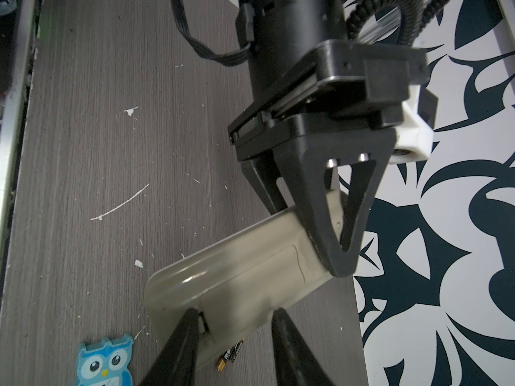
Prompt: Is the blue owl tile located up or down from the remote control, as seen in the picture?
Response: down

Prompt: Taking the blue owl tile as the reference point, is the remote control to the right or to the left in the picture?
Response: right

